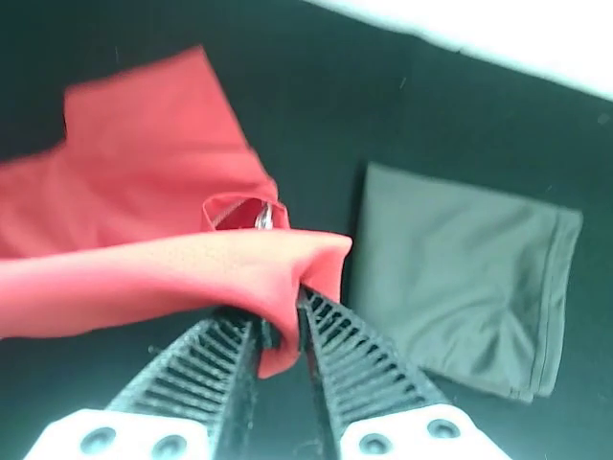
The camera is separated from the spot at pixel (281, 162) by 35.7 centimeters.
Looking through the camera, the spot at pixel (28, 443) is about 27.7 centimeters away.
The folded dark grey shirt located at (460, 278) appears at a camera distance of 33.2 centimeters.
The actual distance between the spot at pixel (229, 292) and the folded dark grey shirt located at (460, 278) is close to 25.4 centimeters.
